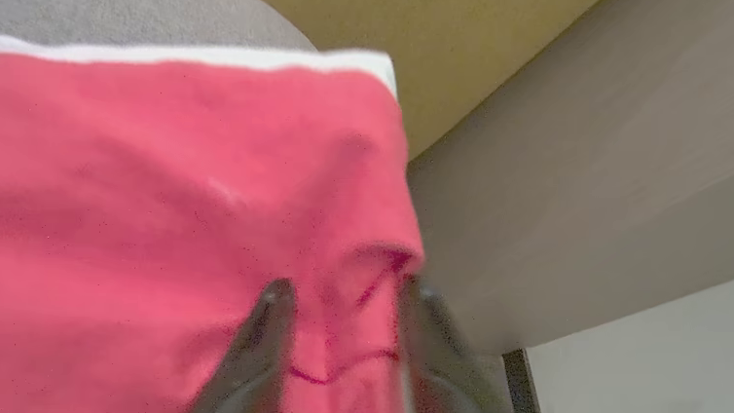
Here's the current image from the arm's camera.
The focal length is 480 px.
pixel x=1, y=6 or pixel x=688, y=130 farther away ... pixel x=688, y=130
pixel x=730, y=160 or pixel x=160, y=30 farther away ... pixel x=730, y=160
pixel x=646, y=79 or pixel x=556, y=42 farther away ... pixel x=556, y=42
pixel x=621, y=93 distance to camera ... 17.0 inches
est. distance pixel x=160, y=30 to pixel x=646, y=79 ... 14.9 inches
